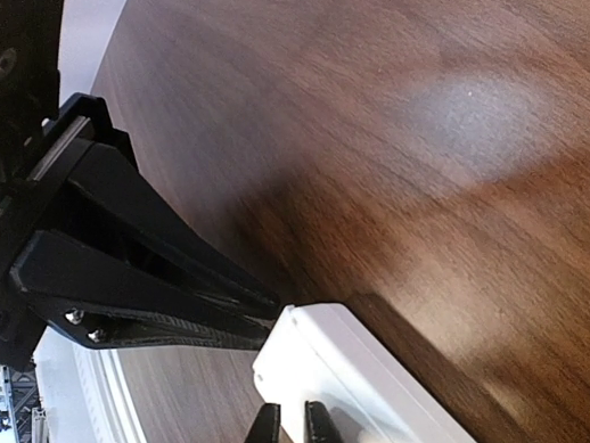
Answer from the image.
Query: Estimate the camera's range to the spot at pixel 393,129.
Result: around 113 mm
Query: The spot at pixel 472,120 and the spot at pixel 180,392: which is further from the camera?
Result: the spot at pixel 180,392
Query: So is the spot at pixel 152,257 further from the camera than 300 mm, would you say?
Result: no
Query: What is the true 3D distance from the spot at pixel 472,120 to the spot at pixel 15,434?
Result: around 3613 mm
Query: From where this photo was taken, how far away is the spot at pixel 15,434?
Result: around 2232 mm
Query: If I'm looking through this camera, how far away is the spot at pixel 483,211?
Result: around 91 mm
